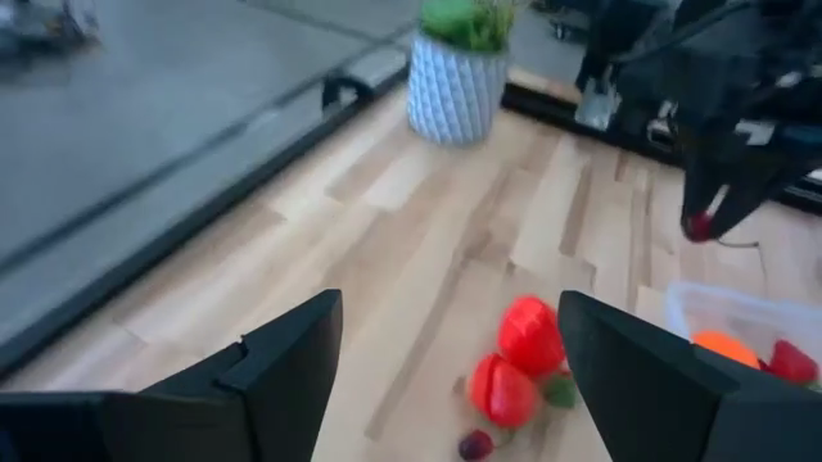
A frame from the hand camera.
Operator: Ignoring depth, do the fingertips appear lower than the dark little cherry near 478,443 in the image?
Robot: no
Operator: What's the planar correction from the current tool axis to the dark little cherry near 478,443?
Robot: 0.033 meters right, 0.176 meters down
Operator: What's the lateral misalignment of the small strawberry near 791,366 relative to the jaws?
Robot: 0.296 meters right
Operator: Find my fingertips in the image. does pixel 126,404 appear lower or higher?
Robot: lower
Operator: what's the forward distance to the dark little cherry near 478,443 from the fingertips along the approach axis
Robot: roughly 0.123 meters
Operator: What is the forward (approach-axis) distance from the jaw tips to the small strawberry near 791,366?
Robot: roughly 0.183 meters
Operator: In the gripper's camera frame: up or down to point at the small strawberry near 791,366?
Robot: down
